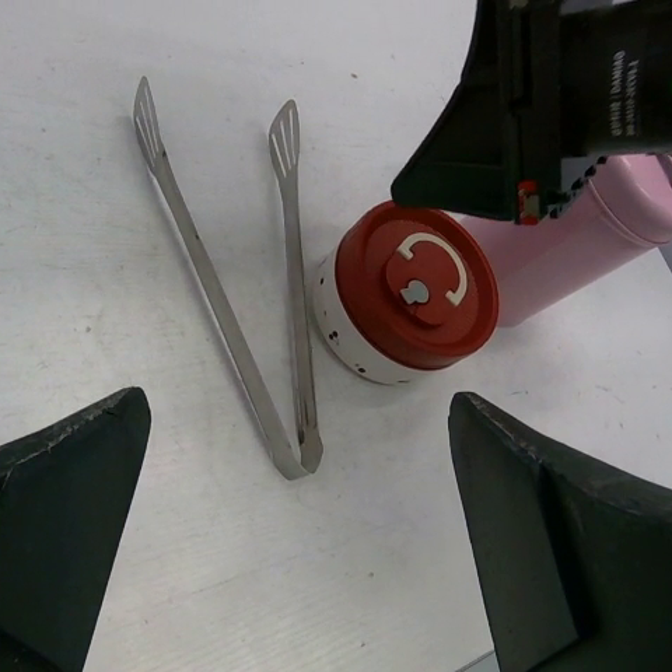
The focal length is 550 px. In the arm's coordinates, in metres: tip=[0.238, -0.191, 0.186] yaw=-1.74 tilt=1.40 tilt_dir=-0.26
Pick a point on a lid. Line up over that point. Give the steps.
Lid: at (415, 279)
Going straight down, the gripper lands at: (145, 512)
Error right in the picture ≈ 0.132 m
Error up in the picture ≈ 0.146 m
Picture right, in the arm's axes = (cos(yaw), sin(yaw)) = (cos(-1.74), sin(-1.74)) = (-0.168, -0.986)
Picture up, in the arm's axes = (-sin(yaw), cos(yaw)) = (0.986, -0.168)
Move = error right × picture right + error up × picture up = 0.132 × (-0.168, -0.986) + 0.146 × (0.986, -0.168) = (0.122, -0.155) m
Goal = tip + move = (0.238, -0.191) + (0.122, -0.155) = (0.360, -0.346) m
Length of the move = √(0.122² + (-0.155)²) = 0.197 m
Lined up to begin with (within 0.02 m)? 0.197 ≥ 0.02, so no
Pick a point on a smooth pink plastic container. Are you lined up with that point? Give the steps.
Smooth pink plastic container: at (626, 213)
Going straight down, the gripper lands at: (145, 512)
Error right in the picture ≈ 0.236 m
Error up in the picture ≈ 0.179 m
Picture right, in the arm's axes = (cos(yaw), sin(yaw)) = (cos(-1.74), sin(-1.74)) = (-0.168, -0.986)
Picture up, in the arm's axes = (-sin(yaw), cos(yaw)) = (0.986, -0.168)
Move = error right × picture right + error up × picture up = 0.236 × (-0.168, -0.986) + 0.179 × (0.986, -0.168) = (0.137, -0.263) m
Goal = tip + move = (0.238, -0.191) + (0.137, -0.263) = (0.375, -0.454) m
Length of the move = √(0.137² + (-0.263)²) = 0.297 m
Lined up (within 0.02 m)? 0.297 ≥ 0.02, so no
